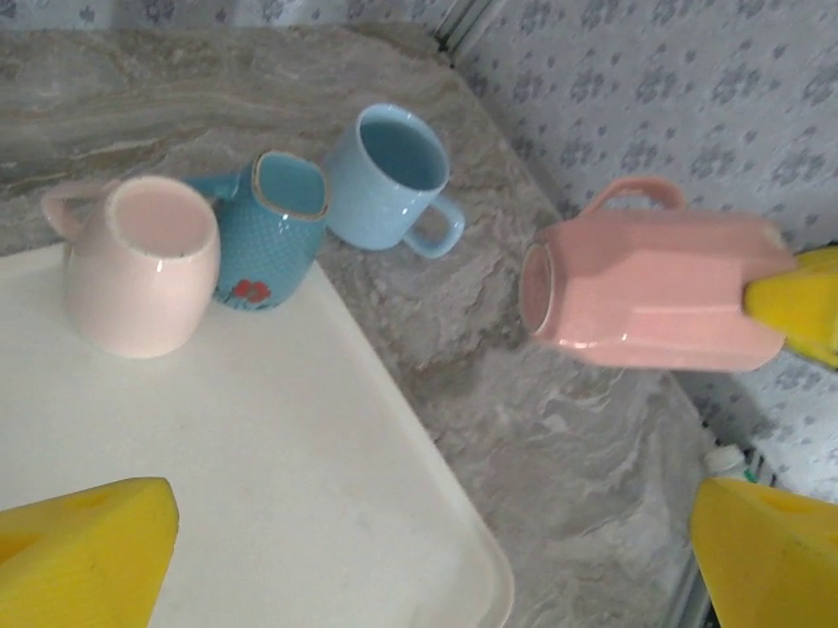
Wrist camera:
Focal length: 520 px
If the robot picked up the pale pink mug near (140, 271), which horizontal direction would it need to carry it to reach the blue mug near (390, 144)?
right
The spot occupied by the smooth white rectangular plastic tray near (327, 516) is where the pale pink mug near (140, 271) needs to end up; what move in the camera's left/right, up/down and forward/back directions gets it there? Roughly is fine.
right: 76 mm / down: 160 mm / forward: 95 mm
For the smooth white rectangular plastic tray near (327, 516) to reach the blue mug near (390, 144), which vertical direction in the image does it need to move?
up
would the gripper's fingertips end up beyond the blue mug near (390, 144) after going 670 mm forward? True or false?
true
